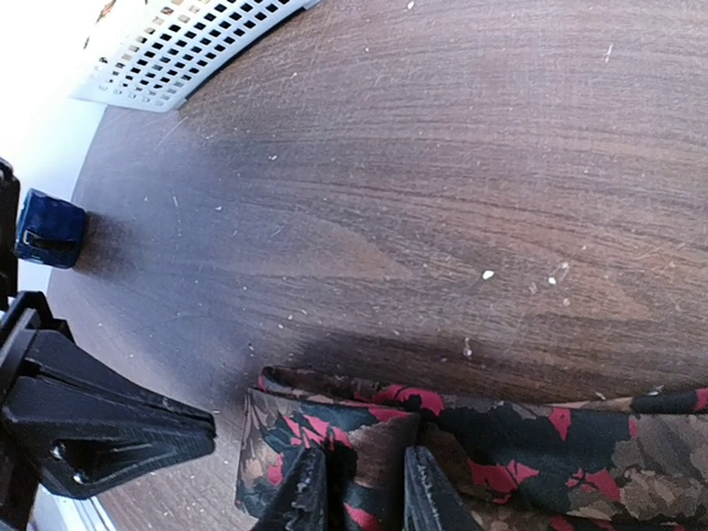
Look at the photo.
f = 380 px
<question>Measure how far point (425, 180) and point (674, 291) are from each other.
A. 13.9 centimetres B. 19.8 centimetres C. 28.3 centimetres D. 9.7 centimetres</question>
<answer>D</answer>
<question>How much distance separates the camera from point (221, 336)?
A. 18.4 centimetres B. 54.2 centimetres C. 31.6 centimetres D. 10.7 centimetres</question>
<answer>A</answer>
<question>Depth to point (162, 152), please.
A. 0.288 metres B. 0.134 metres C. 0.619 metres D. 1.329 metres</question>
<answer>A</answer>
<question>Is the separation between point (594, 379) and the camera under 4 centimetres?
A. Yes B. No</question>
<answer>B</answer>
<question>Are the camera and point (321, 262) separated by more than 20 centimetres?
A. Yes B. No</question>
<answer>B</answer>
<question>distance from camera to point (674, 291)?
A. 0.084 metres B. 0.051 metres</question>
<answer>A</answer>
